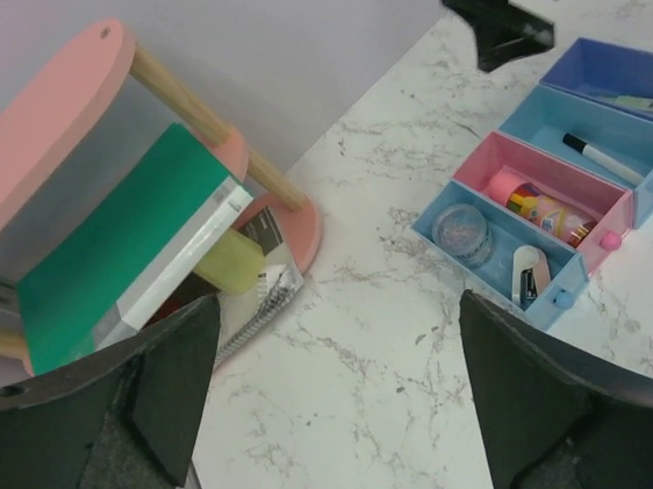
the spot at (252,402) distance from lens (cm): 61
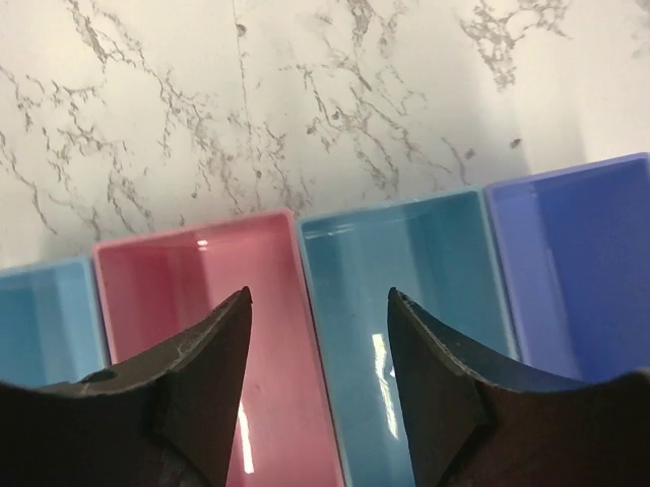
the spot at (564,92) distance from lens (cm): 23
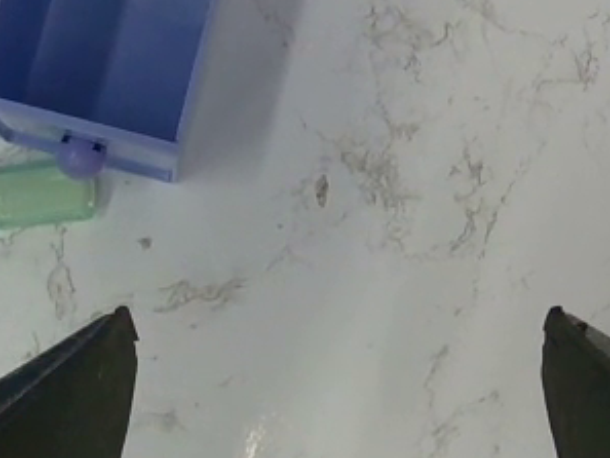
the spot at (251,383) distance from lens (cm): 35
